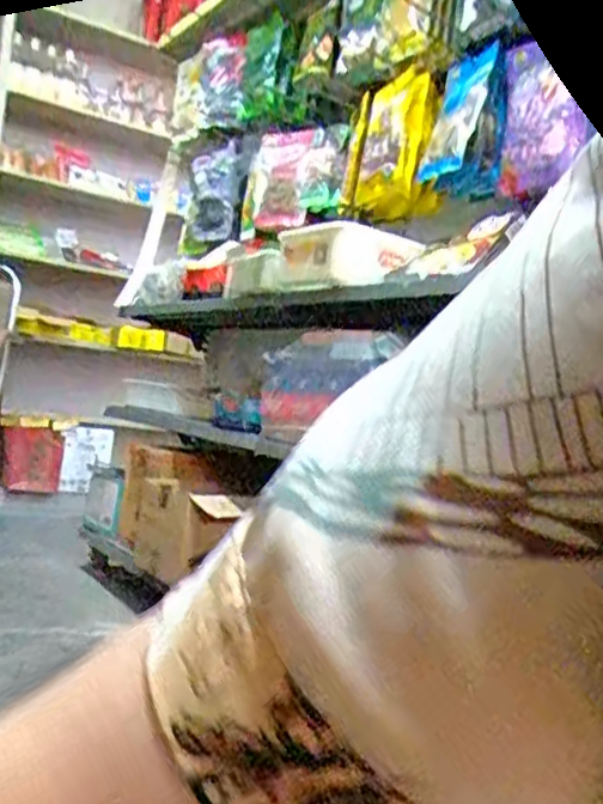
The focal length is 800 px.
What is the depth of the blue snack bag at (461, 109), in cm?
144.6
